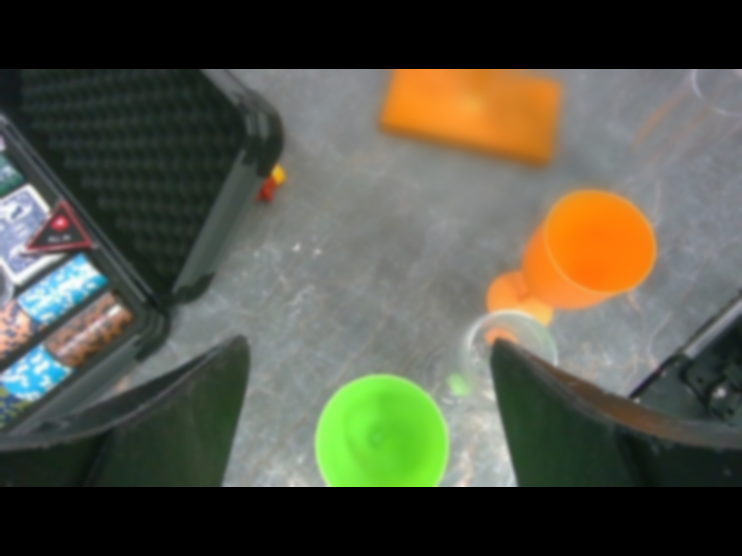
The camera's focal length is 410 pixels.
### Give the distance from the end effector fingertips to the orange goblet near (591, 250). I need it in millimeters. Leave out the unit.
277

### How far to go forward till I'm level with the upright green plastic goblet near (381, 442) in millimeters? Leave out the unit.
48

